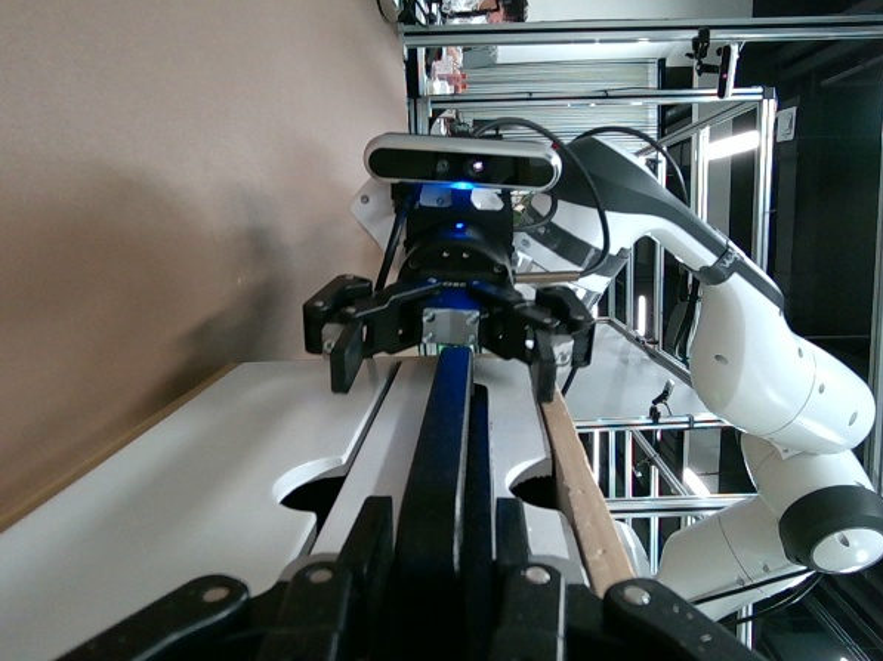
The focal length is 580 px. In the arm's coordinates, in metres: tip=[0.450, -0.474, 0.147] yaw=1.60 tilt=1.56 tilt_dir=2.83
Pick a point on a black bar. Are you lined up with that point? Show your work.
Black bar: at (442, 468)
Where the gripper would land if lowered straight down: (441, 529)
Offset right in the picture ≈ -0.019 m
Offset up in the picture ≈ 0.004 m
Picture right, in the arm's axes = (cos(yaw), sin(yaw)) = (cos(1.60), sin(1.60)) = (-0.029, 1.000)
Picture up, in the arm's axes = (-sin(yaw), cos(yaw)) = (-1.000, -0.029)
Move = offset right × picture right + offset up × picture up = -0.019 × (-0.029, 1.000) + 0.004 × (-1.000, -0.029) = (-0.003, -0.019) m
Goal = tip + move = (0.450, -0.474) + (-0.003, -0.019) = (0.447, -0.493) m
Distance to move = √((-0.003)² + (-0.019)²) = 0.019 m
Lined up (within 0.02 m)? 0.019 < 0.02, so yes
